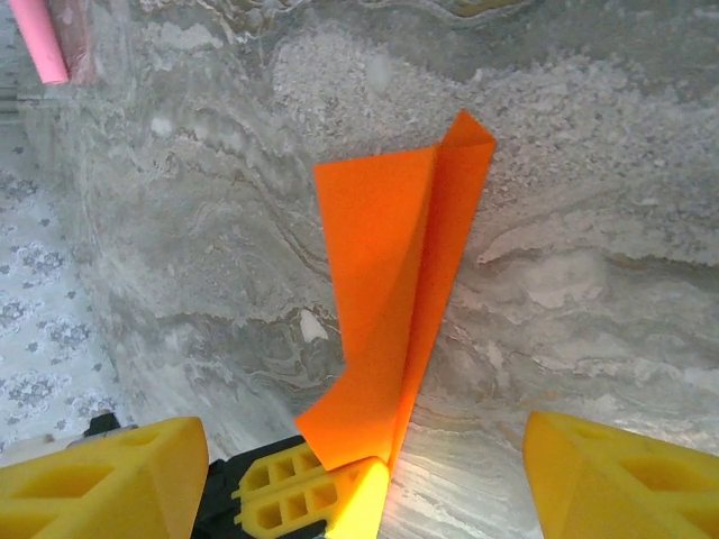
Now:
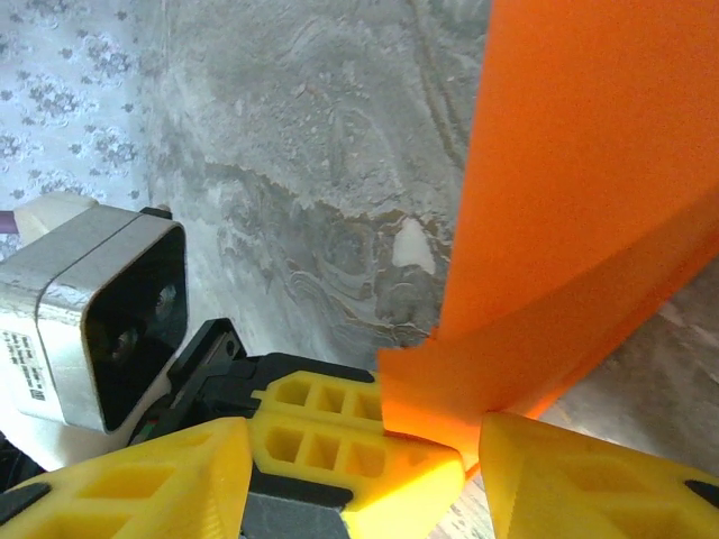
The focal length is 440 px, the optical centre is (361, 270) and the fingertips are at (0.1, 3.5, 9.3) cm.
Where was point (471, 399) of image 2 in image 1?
[367, 416]
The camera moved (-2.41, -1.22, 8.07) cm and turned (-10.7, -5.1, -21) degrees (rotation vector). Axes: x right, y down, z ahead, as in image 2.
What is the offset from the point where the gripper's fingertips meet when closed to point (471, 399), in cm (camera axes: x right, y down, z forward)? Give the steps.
In image 1: (367, 416)
Lens distortion: small
Corrected for the turn = (367, 416) rotated by (10.7, 5.1, 21) degrees = (368, 331)
Parallax in x = 368 − 471 = -103 px
Pixels from centre = 368 − 361 = 7 px
Depth = (focal length × move right − pixels from centre × move ahead) / parallax = (440 × (-2.41) − 7 × 8.07) / (-103) = (-1060.4 − 56.49) / (-103) = -1116.89 / (-103) = 10.8 cm
Right of the camera = (x − centre x) × depth / focal length = (471 − 361) × 10.8 / 440 = 2.7 cm
Down from the camera = (y − centre y) × depth / focal length = (399 − 270) × 10.8 / 440 = 3.2 cm
Offset = (right, down, depth) − fingertips = (2.7, 3.2, 10.8) − (0.1, 3.5, 9.3) = (2.6, -0.3, 1.5) cm
Would closing now pinch that exact spot? no
